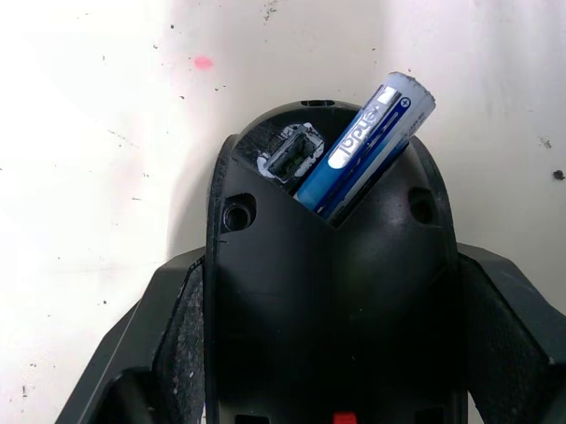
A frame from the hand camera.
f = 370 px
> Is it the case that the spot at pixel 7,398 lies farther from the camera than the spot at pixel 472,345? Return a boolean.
True
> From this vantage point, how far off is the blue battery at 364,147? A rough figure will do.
Approximately 8 cm
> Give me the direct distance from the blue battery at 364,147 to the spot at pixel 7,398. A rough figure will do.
Approximately 11 cm
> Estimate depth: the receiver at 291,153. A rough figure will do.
Approximately 8 cm
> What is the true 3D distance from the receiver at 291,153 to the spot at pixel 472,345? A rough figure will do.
Approximately 6 cm
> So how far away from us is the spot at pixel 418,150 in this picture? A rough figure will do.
Approximately 8 cm
